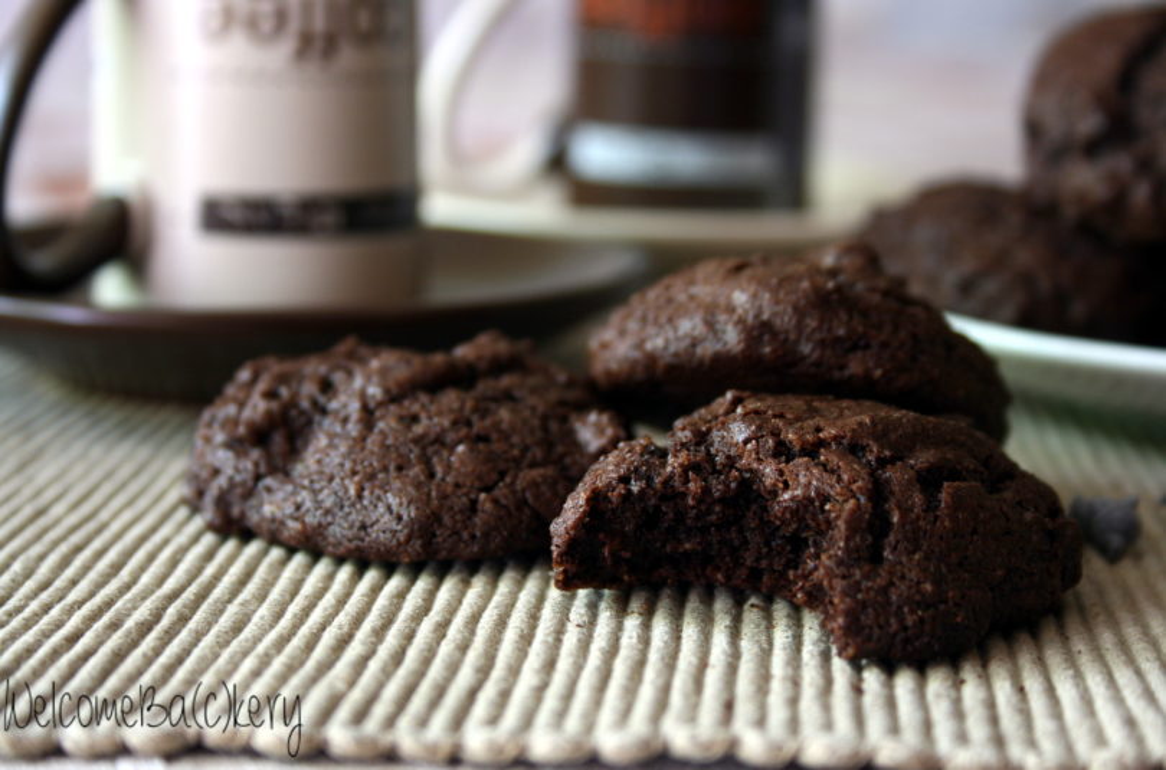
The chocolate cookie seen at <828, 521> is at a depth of 10.0 inches.
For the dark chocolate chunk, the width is 0.4 inches.
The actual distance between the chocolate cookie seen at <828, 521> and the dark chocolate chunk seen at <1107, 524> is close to 2.1 inches.
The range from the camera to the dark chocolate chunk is 11.3 inches.
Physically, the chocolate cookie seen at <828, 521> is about 2.5 inches in length.
